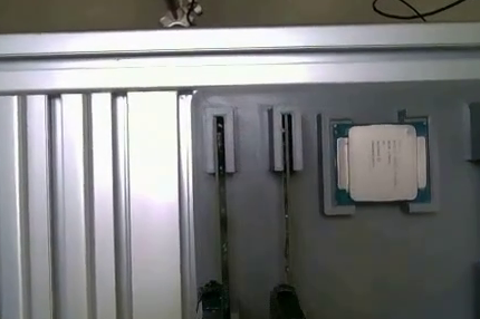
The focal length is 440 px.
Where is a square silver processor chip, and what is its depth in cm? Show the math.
Location: (381, 157)
Edge pixels: (338, 164), (427, 161)
Span in the image = sqrt((427 - 338)^2 + (164 - 161)^2) = 89 px
Actual span ≈ 4.9 cm
Depth = focal length * actual span / span in the image = 440 * 4.9 / 89 = 24.2 cm
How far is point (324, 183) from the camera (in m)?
0.24
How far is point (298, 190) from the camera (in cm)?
25.3
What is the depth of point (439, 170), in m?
0.25
